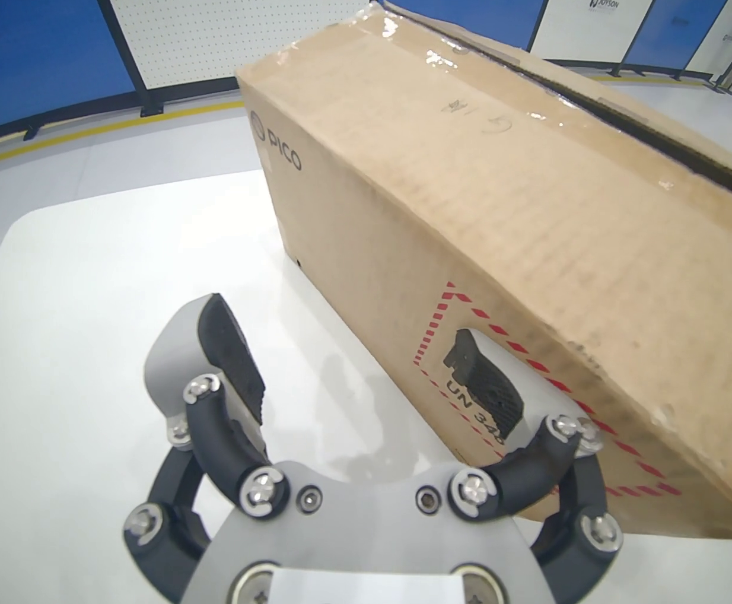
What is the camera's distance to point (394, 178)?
0.115m

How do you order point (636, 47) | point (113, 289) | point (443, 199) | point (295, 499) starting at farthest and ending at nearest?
1. point (636, 47)
2. point (113, 289)
3. point (443, 199)
4. point (295, 499)

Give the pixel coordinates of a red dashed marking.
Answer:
(479,314)

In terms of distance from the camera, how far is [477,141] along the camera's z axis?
0.122 metres

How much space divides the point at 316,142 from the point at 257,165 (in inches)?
59.90

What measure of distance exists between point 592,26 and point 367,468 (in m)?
3.771

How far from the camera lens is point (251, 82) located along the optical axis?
149mm

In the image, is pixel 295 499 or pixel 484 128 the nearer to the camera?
pixel 295 499

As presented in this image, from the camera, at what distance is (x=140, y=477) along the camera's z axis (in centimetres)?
18.8

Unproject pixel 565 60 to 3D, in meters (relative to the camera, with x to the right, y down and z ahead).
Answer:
(1.831, -2.230, 2.361)

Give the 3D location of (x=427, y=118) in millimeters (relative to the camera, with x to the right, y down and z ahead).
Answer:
(29, -87, 131)

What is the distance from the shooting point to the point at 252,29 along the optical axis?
157.7cm

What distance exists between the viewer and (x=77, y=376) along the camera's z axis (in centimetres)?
22.5

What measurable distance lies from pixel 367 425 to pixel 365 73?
22.8 cm

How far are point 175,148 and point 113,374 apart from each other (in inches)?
67.39

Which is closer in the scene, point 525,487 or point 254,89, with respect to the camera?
point 525,487

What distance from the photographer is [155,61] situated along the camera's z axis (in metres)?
1.516

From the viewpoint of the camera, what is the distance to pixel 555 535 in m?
0.063
